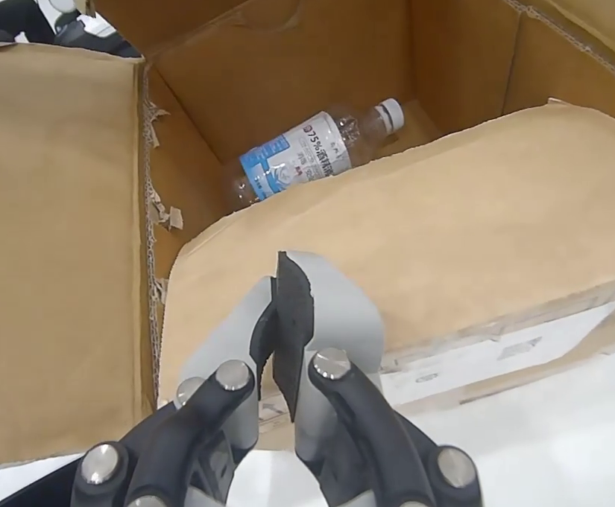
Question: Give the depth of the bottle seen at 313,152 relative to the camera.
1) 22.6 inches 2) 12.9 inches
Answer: 2) 12.9 inches

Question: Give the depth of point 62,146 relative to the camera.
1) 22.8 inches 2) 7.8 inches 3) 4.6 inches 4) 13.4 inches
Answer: 2) 7.8 inches

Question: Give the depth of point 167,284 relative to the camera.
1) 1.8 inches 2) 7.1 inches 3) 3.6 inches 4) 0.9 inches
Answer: 2) 7.1 inches

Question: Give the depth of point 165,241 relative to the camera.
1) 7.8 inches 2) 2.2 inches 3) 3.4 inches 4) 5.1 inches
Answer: 1) 7.8 inches

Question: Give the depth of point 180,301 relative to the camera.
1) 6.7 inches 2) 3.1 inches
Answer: 1) 6.7 inches

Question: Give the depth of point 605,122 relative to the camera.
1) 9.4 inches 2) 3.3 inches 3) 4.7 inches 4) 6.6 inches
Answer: 4) 6.6 inches

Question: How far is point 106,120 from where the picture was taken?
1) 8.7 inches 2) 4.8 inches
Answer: 1) 8.7 inches

